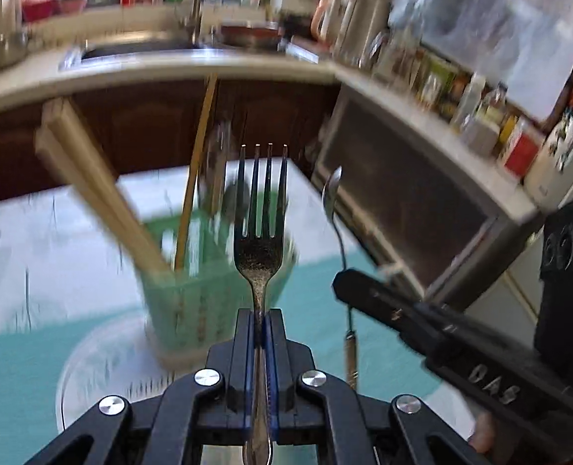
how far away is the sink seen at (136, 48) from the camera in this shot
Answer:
74.0 centimetres.
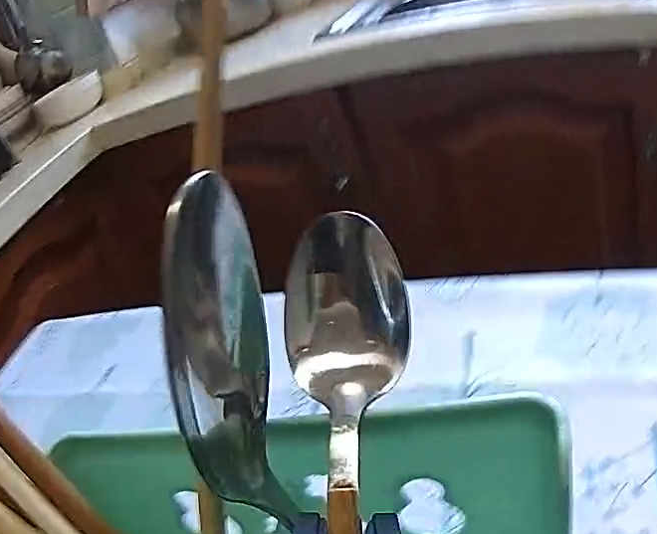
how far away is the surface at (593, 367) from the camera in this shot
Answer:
26.2 centimetres.
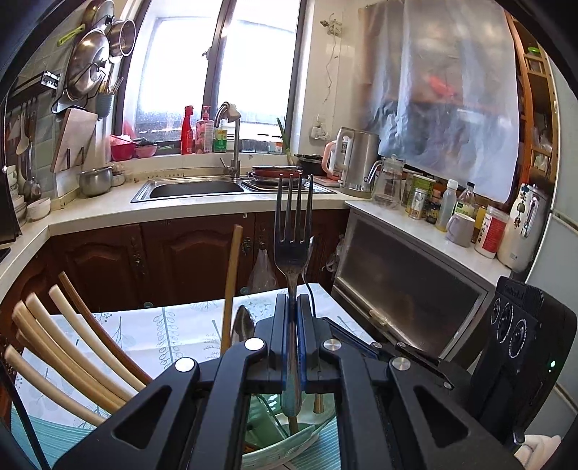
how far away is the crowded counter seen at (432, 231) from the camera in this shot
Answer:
62.2 centimetres.
